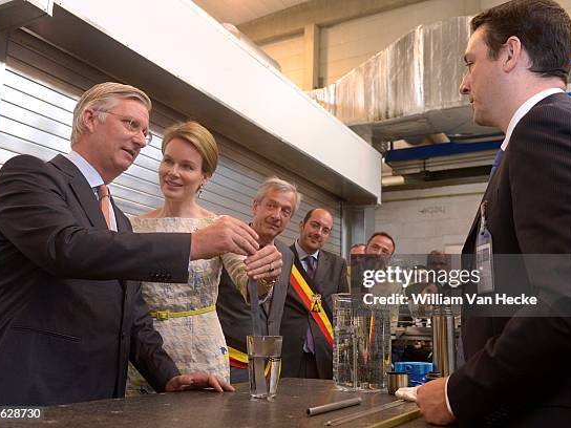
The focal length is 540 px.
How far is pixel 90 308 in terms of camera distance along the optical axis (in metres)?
1.14

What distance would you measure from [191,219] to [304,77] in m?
5.03

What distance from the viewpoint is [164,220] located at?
176 cm

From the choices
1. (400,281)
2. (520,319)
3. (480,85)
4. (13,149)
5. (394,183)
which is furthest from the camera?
(394,183)

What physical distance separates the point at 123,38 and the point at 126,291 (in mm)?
1545

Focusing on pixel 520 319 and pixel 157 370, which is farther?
pixel 157 370

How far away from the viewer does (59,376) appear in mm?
1072

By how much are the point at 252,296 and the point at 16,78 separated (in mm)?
1629

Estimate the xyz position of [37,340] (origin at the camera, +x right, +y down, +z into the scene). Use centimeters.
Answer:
(-49, 25, 106)

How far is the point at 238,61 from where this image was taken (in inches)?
128

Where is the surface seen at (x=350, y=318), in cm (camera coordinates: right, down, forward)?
(15, 24, 124)

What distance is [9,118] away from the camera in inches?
87.7

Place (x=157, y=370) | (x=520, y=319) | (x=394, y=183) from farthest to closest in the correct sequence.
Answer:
(x=394, y=183) → (x=157, y=370) → (x=520, y=319)

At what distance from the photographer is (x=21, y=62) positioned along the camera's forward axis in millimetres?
2305

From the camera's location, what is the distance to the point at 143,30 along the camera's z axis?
2511mm

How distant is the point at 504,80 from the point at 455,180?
4.97m

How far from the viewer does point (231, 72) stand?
3184 mm

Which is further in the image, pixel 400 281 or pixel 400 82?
pixel 400 82

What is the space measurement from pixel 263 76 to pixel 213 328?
7.42 ft

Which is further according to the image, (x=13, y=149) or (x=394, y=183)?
(x=394, y=183)

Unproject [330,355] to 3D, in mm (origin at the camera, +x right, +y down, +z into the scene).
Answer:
(227, 718, 2737)

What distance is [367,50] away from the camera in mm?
6343

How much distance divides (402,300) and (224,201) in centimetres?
170
